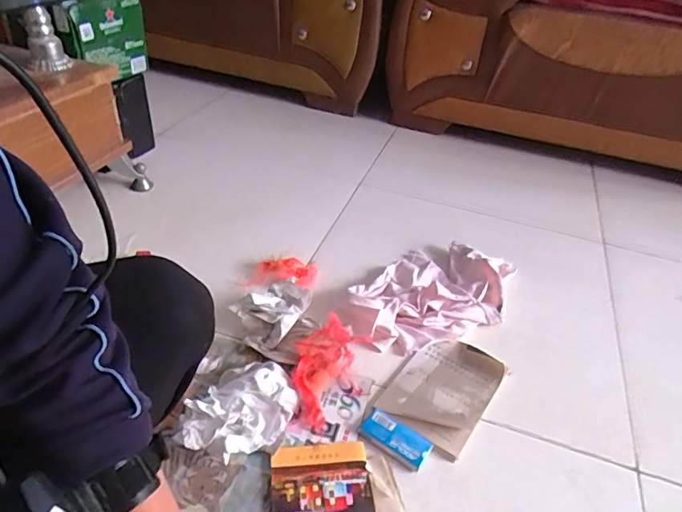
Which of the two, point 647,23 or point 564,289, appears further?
point 647,23

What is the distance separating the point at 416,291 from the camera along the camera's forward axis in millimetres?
929

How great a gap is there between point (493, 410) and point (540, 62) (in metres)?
1.04

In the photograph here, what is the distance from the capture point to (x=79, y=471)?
32.7 cm

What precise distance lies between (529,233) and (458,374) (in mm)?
493

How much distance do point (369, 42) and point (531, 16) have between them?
47.1 cm

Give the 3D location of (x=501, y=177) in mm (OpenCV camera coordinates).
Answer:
(445, -216, 1371)

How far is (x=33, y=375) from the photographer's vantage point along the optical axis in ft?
1.09

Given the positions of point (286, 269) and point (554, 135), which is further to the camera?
point (554, 135)

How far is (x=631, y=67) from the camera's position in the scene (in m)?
1.23

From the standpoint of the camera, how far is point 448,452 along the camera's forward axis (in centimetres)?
69.3

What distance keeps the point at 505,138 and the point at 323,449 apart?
1171mm

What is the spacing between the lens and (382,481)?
65.1 centimetres

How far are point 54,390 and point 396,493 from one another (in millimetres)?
461

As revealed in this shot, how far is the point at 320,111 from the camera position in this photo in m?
1.68

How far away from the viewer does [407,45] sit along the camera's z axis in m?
1.48

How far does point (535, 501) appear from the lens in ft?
2.20

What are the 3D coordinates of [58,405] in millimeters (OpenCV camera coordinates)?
(-188, 100, 331)

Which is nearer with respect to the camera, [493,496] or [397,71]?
[493,496]

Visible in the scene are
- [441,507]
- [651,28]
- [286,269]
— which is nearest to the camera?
[441,507]

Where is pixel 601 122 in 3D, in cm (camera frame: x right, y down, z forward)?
(75.4, -38.7, 143.6)

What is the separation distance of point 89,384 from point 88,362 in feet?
0.05

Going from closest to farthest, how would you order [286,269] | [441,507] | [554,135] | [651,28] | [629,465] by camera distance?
[441,507], [629,465], [286,269], [651,28], [554,135]
